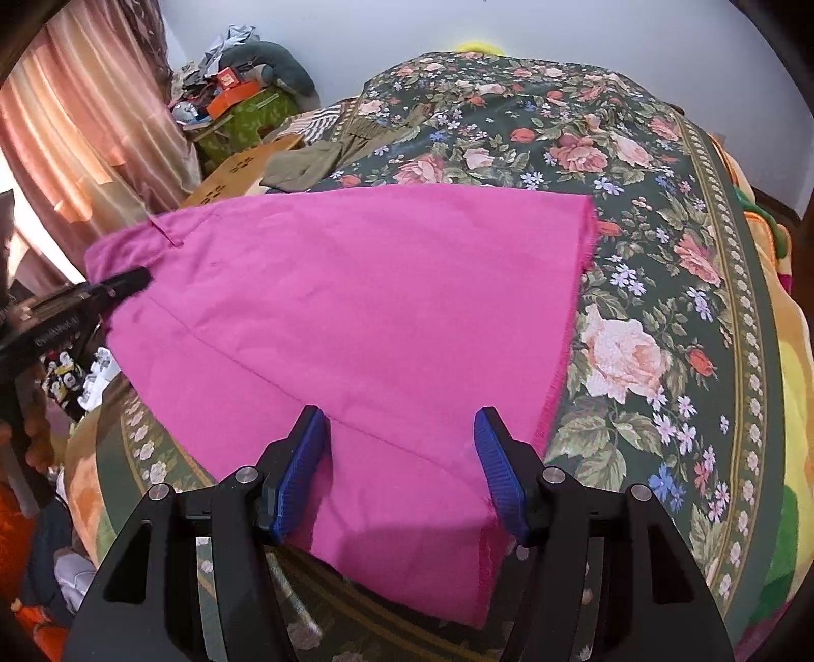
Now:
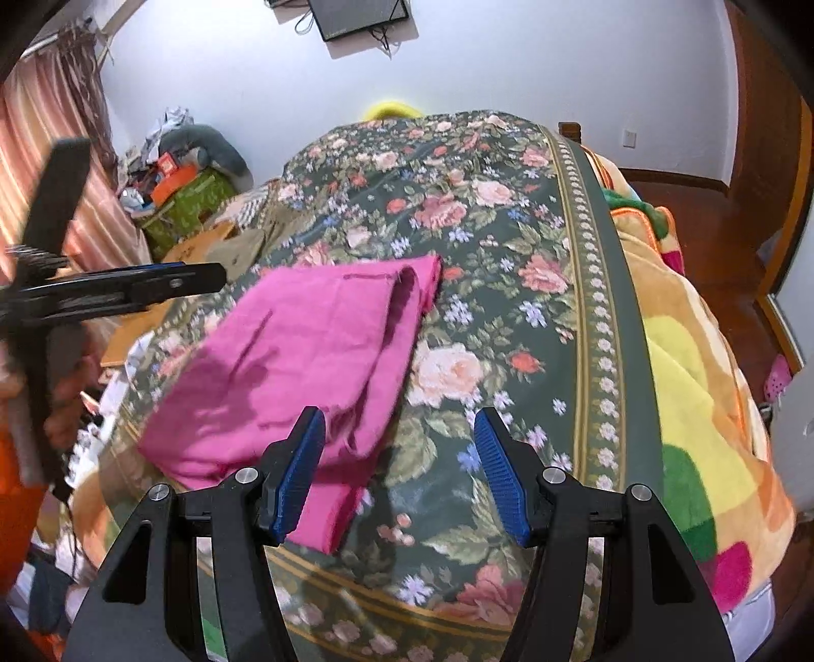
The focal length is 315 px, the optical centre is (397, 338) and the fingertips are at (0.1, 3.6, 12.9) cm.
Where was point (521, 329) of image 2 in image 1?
[693, 320]
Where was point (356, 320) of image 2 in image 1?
[510, 256]
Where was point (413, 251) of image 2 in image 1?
[553, 189]
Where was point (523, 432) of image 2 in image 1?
[701, 451]
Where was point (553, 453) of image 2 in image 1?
[718, 481]
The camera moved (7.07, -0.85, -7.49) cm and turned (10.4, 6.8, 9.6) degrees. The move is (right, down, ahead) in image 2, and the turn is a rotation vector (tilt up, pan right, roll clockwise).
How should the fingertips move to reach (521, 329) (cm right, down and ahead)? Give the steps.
In image 1: (693, 320)
Lens distortion: too large to triangulate
Estimated depth ≈ 22.8 cm
Right of the camera ≈ 9.5 cm
Down from the camera ≈ -0.6 cm
Offset = (right, down, depth) - fingertips = (9.5, -0.6, 22.8) - (0.1, 3.6, 12.9) = (9.4, -4.2, 9.9) cm
Is that point where the fingertips would close? no
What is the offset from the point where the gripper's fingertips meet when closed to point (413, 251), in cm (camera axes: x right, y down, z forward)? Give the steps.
In image 1: (553, 189)
Lens distortion: too large to triangulate
Estimated depth ≈ 34.5 cm
Right of the camera ≈ 1.8 cm
Down from the camera ≈ -9.7 cm
Offset = (right, down, depth) - fingertips = (1.8, -9.7, 34.5) - (0.1, 3.6, 12.9) = (1.7, -13.3, 21.6) cm
Is that point where the fingertips would close? no
